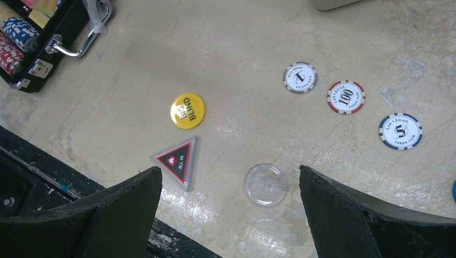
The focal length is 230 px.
Is the fingertip distance to the triangular token shorter than 0.4 m? Answer yes or no.
yes
After a 0.52 m push forward along its pointing axis, is the end effector still shy of the red chip near column 12, row 55? Answer yes or no.
no
Looking at the image, does the yellow disc near column 187, row 107 sit to the right of the end effector? Answer yes or no.
no
Would the gripper still be short of the yellow disc near column 187, row 107 after advancing 0.1 m in the direction it points? Answer yes or no.
yes
